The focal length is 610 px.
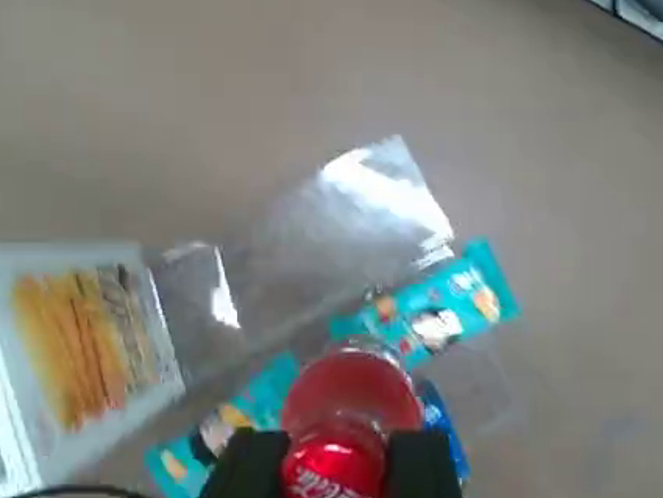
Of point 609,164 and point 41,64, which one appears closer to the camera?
point 609,164

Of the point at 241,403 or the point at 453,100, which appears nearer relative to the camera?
the point at 241,403

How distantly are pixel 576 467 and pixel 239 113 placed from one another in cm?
42.9

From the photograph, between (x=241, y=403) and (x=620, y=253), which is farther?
(x=620, y=253)

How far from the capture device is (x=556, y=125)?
0.506 metres

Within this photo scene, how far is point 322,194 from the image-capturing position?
0.377 meters

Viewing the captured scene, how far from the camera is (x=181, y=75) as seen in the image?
1.752 ft

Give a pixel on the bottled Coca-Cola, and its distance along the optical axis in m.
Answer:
[339, 448], 0.121 m

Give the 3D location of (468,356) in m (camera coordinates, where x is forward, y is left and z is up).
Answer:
(0.517, -0.120, -0.094)

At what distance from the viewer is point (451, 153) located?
1.690ft

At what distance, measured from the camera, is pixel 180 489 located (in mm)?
413

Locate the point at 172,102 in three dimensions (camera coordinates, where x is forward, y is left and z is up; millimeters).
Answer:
(535, 136, 126)

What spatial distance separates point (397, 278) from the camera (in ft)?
1.371

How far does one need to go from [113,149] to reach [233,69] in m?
0.125

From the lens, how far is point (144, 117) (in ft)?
1.765

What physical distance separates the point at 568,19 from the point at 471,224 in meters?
0.192

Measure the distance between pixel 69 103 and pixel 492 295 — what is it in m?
0.398

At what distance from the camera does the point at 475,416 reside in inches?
20.42
